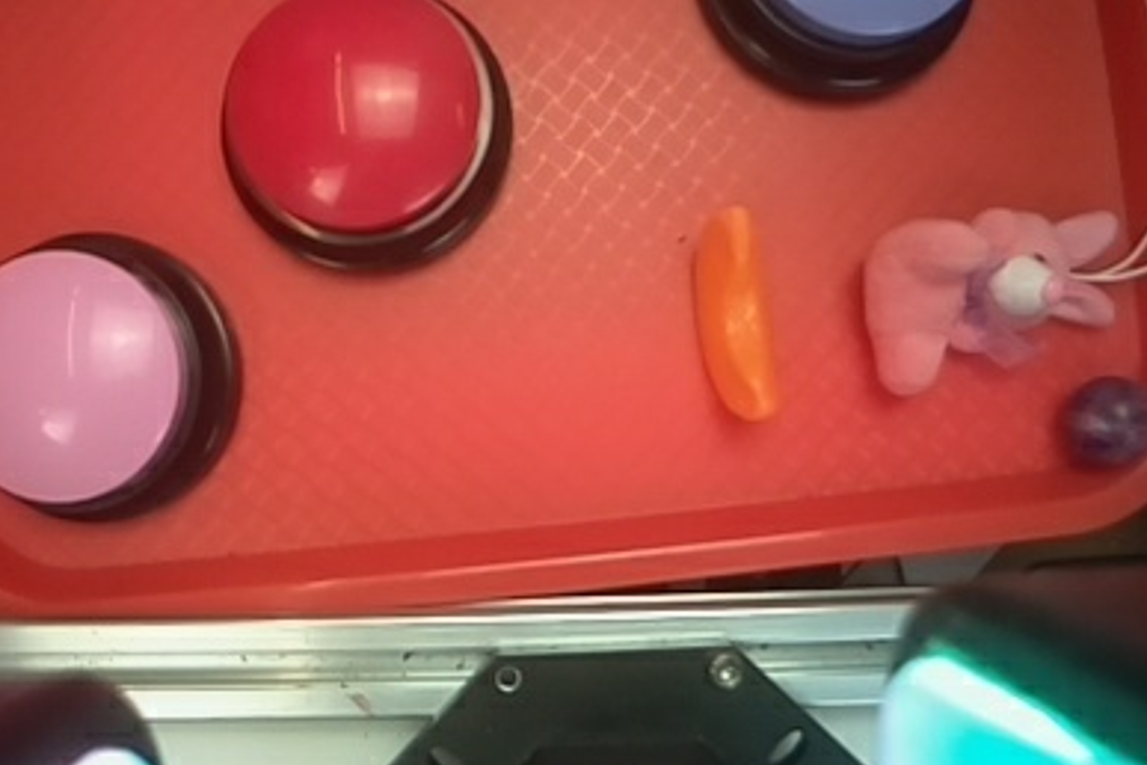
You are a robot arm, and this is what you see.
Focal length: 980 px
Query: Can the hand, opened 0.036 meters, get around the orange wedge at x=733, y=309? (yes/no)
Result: Yes.
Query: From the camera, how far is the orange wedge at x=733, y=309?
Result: 28.1 centimeters, roughly.
